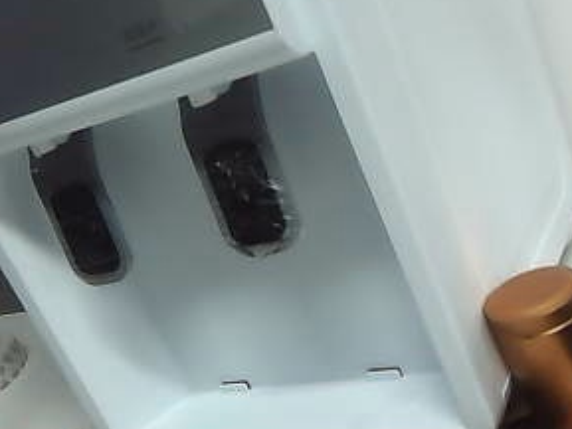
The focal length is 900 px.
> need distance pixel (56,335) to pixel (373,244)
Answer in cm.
approximately 19.6 cm
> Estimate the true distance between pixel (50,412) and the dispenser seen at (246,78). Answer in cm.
approximately 37.6 cm
